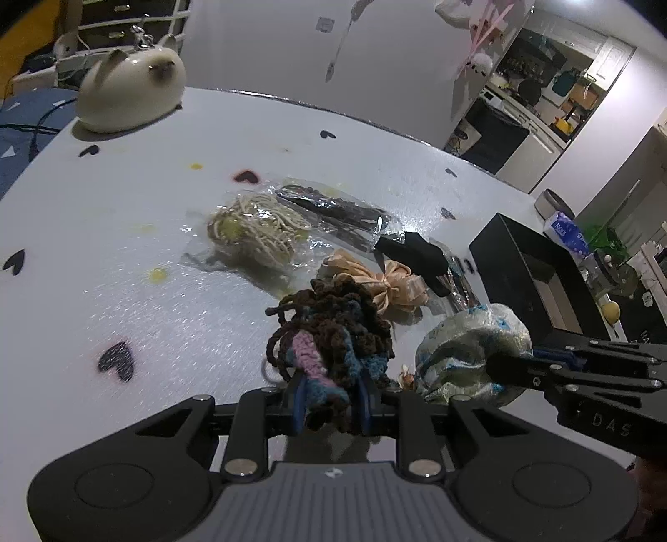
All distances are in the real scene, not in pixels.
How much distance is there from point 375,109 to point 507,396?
46.99 inches

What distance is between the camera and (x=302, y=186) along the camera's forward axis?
31.6 cm

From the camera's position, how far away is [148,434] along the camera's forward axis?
0.234ft

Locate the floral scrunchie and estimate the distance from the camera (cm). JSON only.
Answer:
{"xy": [467, 355], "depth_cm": 18.0}

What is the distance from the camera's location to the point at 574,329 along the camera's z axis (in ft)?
1.246

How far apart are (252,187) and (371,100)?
3.225ft

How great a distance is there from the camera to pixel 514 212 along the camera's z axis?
1.856 ft

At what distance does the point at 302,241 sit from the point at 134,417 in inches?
7.87

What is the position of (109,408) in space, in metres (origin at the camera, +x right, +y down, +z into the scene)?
(-0.145, 0.067, 0.156)

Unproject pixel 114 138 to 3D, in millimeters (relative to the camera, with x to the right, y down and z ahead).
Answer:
(-286, -218, 288)

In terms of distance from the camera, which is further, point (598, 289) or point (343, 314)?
point (598, 289)

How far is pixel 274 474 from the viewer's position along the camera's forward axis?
0.192 feet

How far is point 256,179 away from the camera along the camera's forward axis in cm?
32.5

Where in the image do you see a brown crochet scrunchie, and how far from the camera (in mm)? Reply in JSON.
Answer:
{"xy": [334, 334], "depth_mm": 149}

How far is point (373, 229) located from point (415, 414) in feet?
0.834

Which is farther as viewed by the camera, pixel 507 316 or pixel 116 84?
pixel 116 84

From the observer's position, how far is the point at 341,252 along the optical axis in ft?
0.848

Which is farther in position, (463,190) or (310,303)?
(463,190)

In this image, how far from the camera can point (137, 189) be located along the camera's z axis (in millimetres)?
260
